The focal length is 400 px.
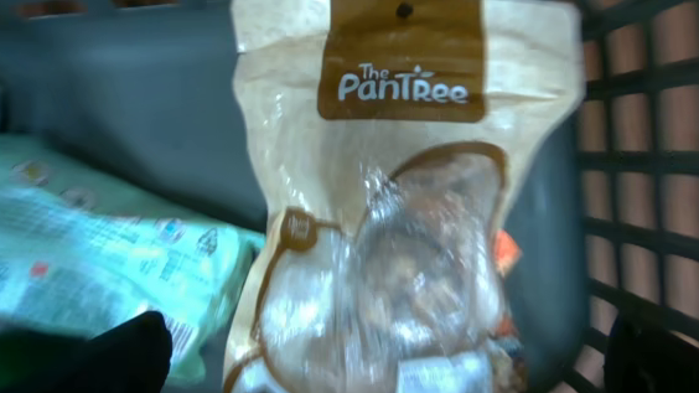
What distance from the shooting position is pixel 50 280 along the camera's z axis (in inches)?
7.03

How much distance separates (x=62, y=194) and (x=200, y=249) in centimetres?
5.9

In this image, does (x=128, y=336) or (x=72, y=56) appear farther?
(x=72, y=56)

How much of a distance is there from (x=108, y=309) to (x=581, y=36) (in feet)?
0.850

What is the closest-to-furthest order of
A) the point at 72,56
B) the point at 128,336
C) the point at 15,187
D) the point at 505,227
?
1. the point at 128,336
2. the point at 15,187
3. the point at 72,56
4. the point at 505,227

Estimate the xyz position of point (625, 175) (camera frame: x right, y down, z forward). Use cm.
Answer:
(13.2, -1.0, 18.6)

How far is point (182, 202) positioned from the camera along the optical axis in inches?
7.92

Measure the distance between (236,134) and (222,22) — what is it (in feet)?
0.169

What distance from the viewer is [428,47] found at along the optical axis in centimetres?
17.2

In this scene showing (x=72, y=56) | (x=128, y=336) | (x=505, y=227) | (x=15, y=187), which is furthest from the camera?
(x=505, y=227)

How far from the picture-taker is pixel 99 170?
195 millimetres

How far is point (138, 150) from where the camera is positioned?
0.644 feet

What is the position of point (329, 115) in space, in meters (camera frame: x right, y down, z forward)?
(-0.009, -0.036, 0.179)

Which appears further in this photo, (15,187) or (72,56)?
(72,56)

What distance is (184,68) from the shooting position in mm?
194

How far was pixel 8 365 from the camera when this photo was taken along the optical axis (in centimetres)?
17.5

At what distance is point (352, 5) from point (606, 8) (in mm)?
114

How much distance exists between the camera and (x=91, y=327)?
0.611ft

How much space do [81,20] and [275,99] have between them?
0.089m

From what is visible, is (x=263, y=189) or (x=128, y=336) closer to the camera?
(x=128, y=336)

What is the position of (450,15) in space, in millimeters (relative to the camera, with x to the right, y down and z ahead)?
(44, -79, 172)

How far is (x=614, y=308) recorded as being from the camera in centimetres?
20.4
